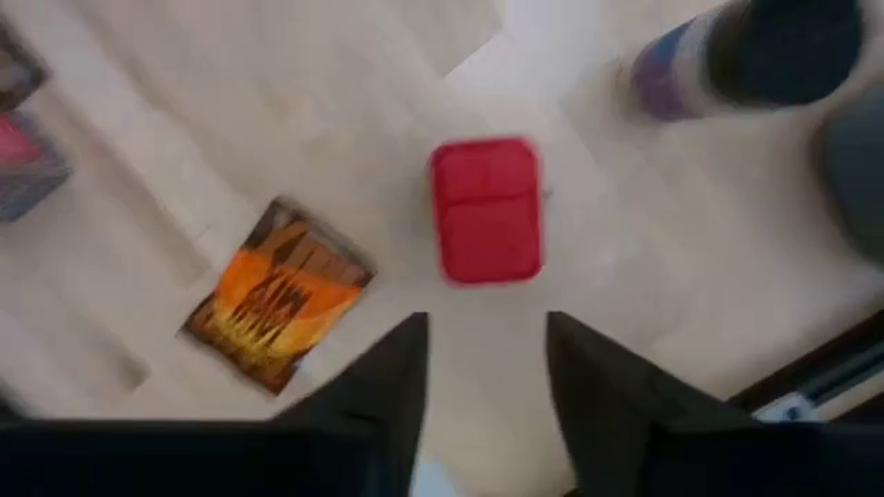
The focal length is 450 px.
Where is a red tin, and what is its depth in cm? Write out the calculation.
Pixel: (486, 211)
Endpoints: (483, 138), (492, 283)
Span in the image = √((492 − 483)² + (283 − 138)²) = 145 px
True span ≈ 6.4 cm
Distance = focal length × true span / span in the image = 450 × 6.4 / 145 = 19.9 cm
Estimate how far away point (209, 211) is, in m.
0.280
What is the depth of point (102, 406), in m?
0.315
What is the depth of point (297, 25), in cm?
25.4
